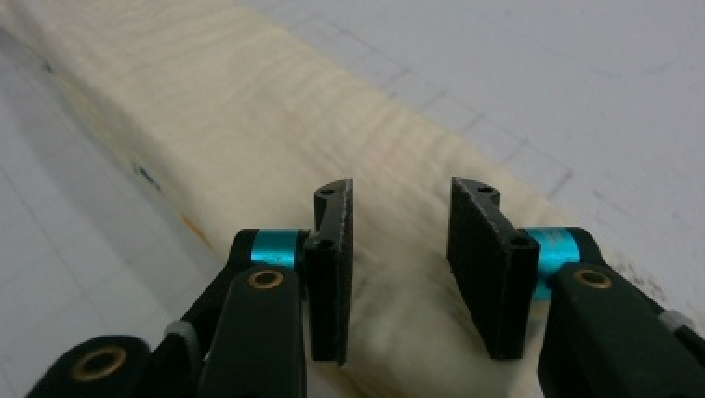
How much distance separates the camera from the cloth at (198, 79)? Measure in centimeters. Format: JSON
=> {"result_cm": 15.7}
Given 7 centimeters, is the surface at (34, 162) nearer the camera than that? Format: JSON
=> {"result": false}
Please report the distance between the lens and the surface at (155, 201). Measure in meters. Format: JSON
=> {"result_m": 0.135}
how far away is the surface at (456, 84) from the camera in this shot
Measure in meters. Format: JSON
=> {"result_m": 0.170}
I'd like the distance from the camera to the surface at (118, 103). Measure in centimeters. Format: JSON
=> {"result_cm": 14.7}
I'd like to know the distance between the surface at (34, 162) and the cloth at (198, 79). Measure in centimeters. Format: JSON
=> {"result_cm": 6.4}
